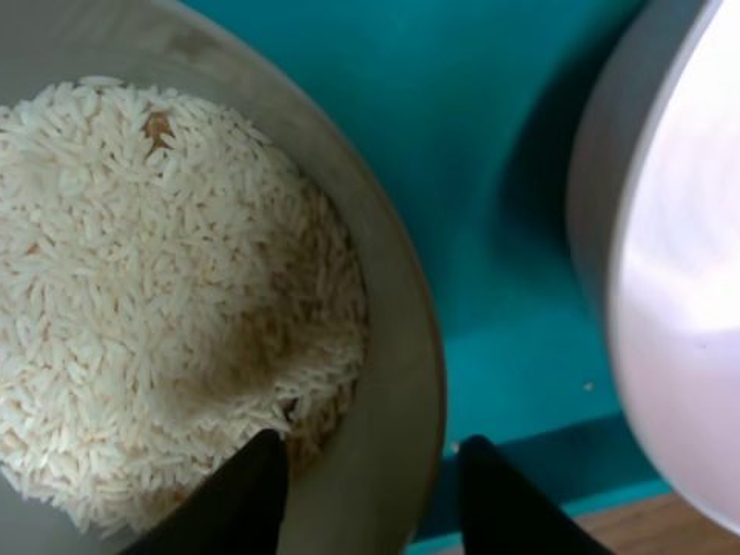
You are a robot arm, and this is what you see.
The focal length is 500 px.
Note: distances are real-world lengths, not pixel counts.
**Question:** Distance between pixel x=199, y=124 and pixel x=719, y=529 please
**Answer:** 7.0 in.

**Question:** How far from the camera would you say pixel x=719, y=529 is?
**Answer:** 5.6 in.

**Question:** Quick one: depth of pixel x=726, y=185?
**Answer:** 4.1 in.

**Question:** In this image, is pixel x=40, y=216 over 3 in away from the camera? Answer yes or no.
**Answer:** Yes.

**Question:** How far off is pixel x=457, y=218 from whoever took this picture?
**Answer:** 4.4 in.

